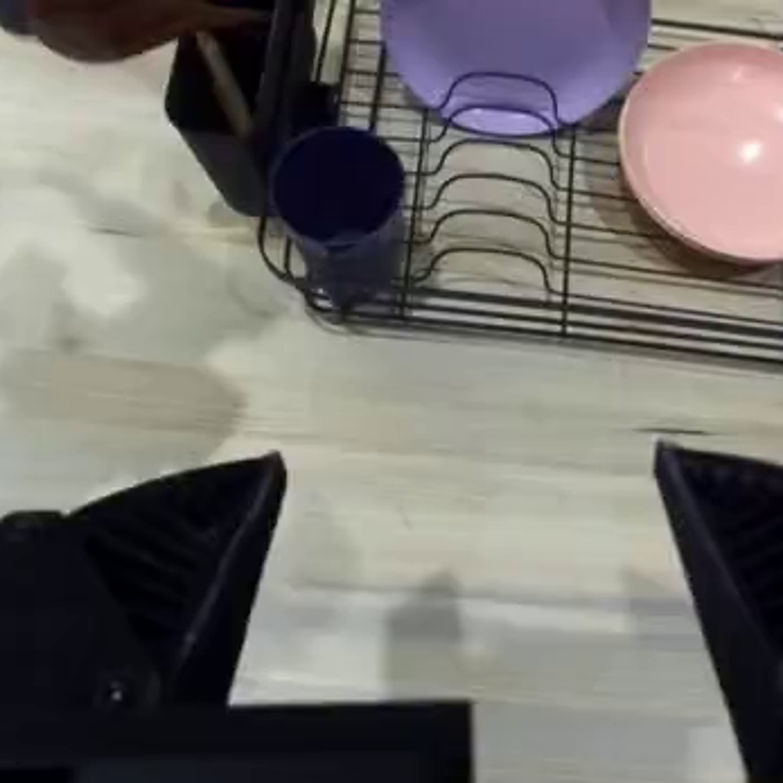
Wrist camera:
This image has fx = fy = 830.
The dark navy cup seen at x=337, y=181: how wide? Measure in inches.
3.0in
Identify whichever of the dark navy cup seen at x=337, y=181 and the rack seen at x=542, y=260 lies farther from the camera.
the rack
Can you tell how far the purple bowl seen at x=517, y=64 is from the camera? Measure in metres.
0.573m
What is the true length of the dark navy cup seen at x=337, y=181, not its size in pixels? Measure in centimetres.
10.9cm
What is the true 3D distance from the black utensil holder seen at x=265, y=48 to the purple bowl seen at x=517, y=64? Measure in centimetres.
17.4cm
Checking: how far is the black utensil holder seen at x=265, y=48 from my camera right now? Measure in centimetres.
50.3cm
